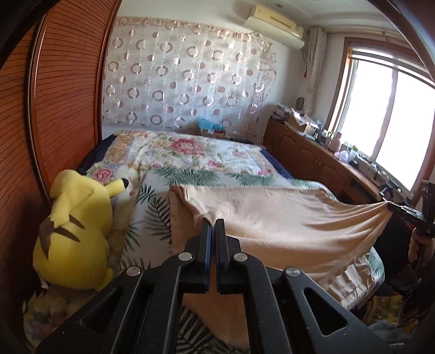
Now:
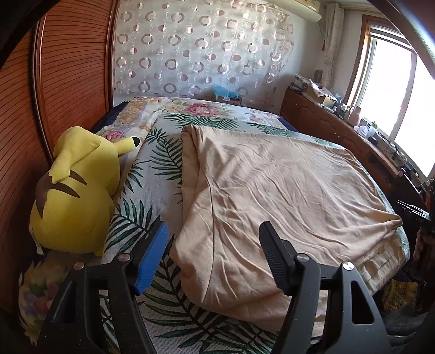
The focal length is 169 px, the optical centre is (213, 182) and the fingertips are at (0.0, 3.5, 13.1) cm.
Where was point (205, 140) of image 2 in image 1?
[189, 200]
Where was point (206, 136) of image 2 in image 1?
[190, 196]
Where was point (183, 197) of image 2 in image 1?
[173, 254]
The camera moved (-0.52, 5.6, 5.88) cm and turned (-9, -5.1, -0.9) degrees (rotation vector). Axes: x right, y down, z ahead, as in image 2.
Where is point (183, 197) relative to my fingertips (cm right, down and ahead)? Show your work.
In image 1: (173, 254)
Lens distortion: too large to triangulate
Depth ≈ 20.0 cm
Right of the camera = (x - centre x) · depth / focal length = (183 - 213) · 20.0 / 169 = -3.6 cm
Down from the camera = (y - centre y) · depth / focal length = (197 - 182) · 20.0 / 169 = 1.8 cm
Offset = (right, down, depth) - fingertips = (-3.6, 1.8, 20.0) - (0.0, 3.5, 13.1) = (-3.6, -1.7, 6.9) cm
Between the fingers? no
